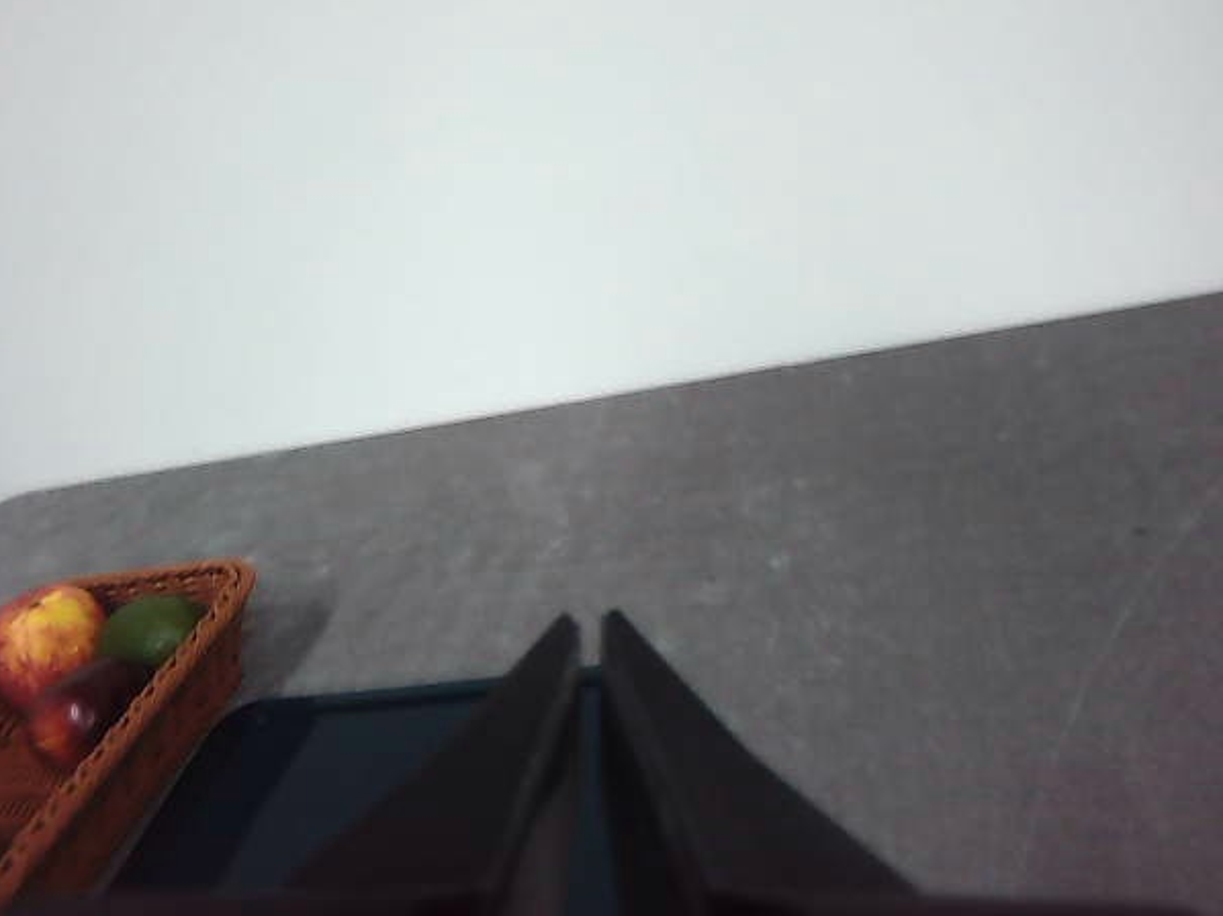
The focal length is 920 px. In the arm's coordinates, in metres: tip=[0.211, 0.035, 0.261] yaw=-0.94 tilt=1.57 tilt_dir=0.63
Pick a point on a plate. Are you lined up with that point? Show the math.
Plate: pixel (326, 796)
Spot straight below the gripper: below the picture
Gap right in the picture ≈ -0.202 m
Gap up in the picture ≈ 0.259 m
Picture right, in the arm's axes = (cos(yaw), sin(yaw)) = (cos(-0.94), sin(-0.94)) = (0.590, -0.808)
Picture up, in the arm's axes = (-sin(yaw), cos(yaw)) = (0.808, 0.590)
Move = gap right × picture right + gap up × picture up = -0.202 × (0.590, -0.808) + 0.259 × (0.808, 0.590) = (0.090, 0.316) m
Goal = tip + move = (0.211, 0.035) + (0.090, 0.316) = (0.301, 0.351) m
Length of the move = √(0.090² + 0.316²) = 0.329 m
Lined up (within 0.02 m)? 0.329 ≥ 0.02, so no
